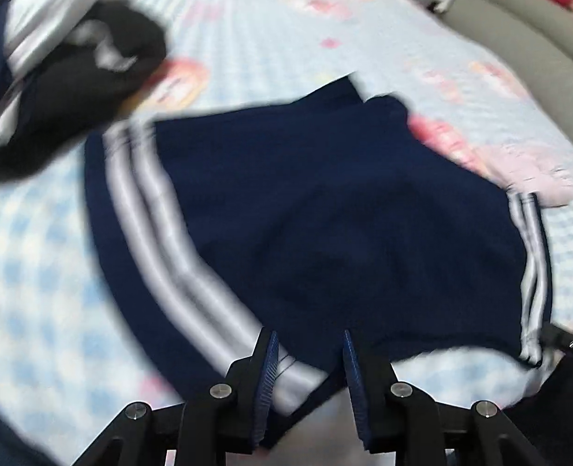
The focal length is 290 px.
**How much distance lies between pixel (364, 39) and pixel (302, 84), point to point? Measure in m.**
roughly 0.180 meters

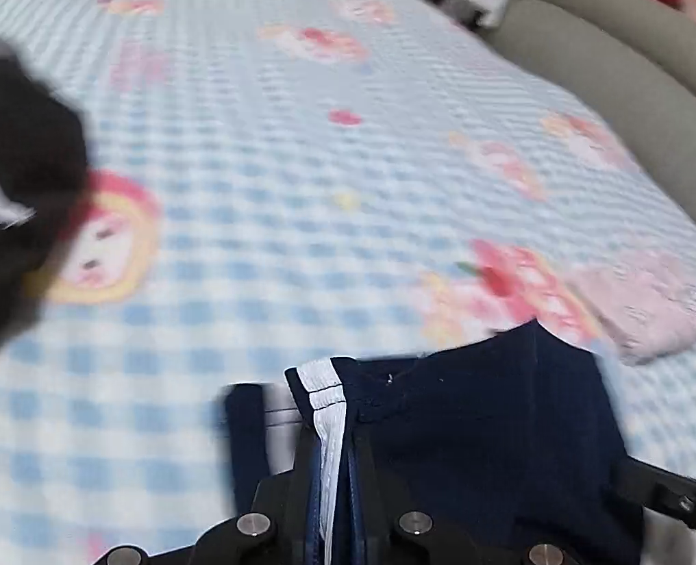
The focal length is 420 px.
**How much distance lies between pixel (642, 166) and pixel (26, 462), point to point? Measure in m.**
roughly 1.092 meters

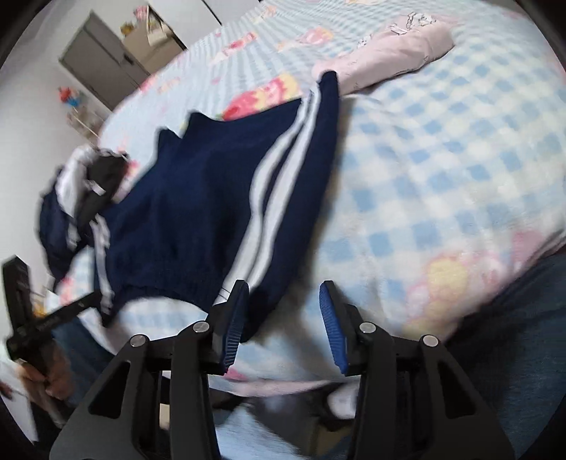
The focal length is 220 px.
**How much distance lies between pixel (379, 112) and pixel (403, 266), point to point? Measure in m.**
roughly 0.143 meters

